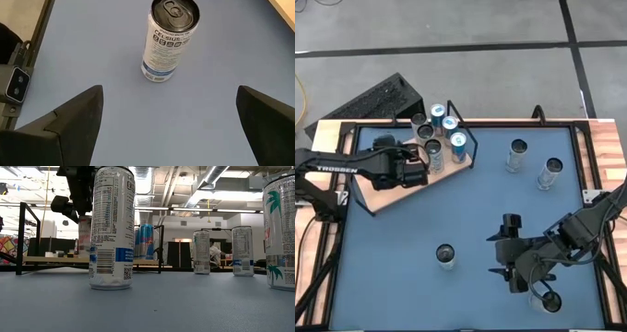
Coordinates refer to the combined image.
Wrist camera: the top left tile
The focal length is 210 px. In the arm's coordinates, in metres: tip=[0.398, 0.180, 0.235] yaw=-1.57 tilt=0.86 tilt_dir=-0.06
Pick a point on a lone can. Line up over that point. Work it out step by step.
Lone can: pixel (169, 37)
Where the gripper would land: (150, 147)
Gap right in the picture ≈ 0.013 m
Gap up in the picture ≈ 0.095 m
Picture right, in the arm's axes = (cos(yaw), sin(yaw)) = (cos(-1.57), sin(-1.57)) = (0.001, -1.000)
Picture up, in the arm's axes = (-sin(yaw), cos(yaw)) = (1.000, 0.001)
Move = gap right * picture right + gap up * picture up = 0.013 * (0.001, -1.000) + 0.095 * (1.000, 0.001) = (0.095, -0.013) m
Goal = tip + move = (0.398, 0.180) + (0.095, -0.013) = (0.493, 0.167) m
Distance to move = sqrt(0.095^2 + (-0.013)^2) = 0.096 m
Lined up before moving (within 0.02 m)? 0.096 >= 0.02, so no
